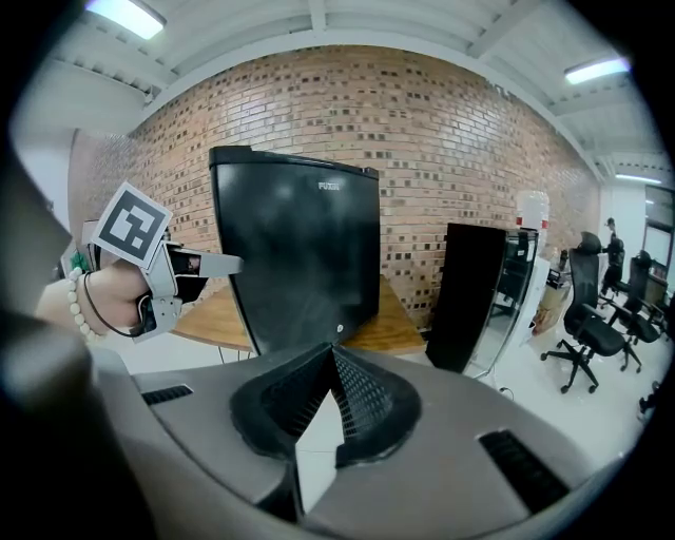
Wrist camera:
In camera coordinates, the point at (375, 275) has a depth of 51.2 centimeters.
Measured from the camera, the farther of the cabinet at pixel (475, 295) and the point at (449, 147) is the point at (449, 147).
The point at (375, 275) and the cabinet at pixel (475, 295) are 62.7 centimeters apart.
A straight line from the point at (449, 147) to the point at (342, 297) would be 128.3 centimeters long.
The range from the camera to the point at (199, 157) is 86.0 centimeters.
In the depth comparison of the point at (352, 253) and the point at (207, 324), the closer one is the point at (352, 253).
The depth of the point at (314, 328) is 36.4 centimeters.
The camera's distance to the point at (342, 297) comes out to 41.3 centimeters.
